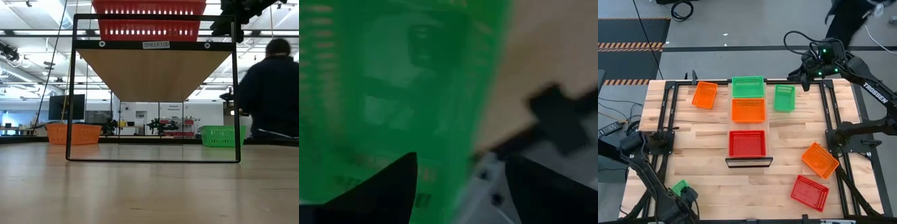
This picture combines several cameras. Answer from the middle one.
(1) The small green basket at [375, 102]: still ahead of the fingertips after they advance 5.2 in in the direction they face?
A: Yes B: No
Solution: B
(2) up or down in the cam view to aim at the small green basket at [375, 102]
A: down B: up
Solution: B
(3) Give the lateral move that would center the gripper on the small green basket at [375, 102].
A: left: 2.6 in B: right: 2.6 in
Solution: A
